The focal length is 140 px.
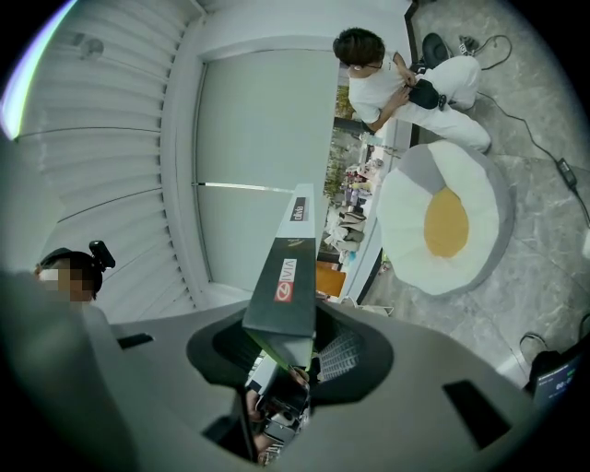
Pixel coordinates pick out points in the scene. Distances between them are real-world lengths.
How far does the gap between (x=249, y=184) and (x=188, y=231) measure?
1179mm

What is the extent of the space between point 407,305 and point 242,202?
207.7 cm

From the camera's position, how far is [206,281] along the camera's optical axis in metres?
2.289

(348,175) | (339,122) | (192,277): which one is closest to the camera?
(339,122)

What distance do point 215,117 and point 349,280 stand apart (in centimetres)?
266.2

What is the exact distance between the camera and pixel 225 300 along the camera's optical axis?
2208 millimetres

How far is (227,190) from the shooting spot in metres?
1.621

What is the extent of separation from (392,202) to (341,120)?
103.6 cm

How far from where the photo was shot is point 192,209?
1740 mm

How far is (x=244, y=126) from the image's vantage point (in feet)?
4.252

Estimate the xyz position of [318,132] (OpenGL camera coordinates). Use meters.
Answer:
(0.260, 1.055, -1.244)

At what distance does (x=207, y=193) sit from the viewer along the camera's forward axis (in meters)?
1.664

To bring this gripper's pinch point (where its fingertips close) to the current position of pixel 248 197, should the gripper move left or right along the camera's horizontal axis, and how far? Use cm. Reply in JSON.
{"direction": "left", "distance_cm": 54.4}

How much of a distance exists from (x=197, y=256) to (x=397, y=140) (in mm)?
3042

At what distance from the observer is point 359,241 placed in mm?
1428

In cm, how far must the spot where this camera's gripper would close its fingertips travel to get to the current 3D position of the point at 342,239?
144.5

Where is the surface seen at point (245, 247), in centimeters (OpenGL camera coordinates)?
(-68.4, -19.7, -192.5)

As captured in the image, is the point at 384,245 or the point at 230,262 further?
the point at 230,262

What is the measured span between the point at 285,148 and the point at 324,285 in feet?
5.743

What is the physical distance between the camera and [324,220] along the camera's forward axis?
162.9 cm

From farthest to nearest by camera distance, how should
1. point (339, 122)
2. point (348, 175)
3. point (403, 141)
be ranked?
point (348, 175)
point (339, 122)
point (403, 141)

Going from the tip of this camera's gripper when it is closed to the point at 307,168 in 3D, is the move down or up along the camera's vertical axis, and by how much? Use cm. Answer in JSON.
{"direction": "up", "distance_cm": 76.2}

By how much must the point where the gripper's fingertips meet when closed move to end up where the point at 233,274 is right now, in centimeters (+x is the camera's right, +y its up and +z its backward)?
(-99.6, -62.7, -207.4)

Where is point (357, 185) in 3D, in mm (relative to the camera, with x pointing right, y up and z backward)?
(670, 506, -1344)

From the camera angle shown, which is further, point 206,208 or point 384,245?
point 206,208

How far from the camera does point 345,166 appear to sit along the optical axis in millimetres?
1704

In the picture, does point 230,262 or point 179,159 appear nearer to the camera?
point 179,159
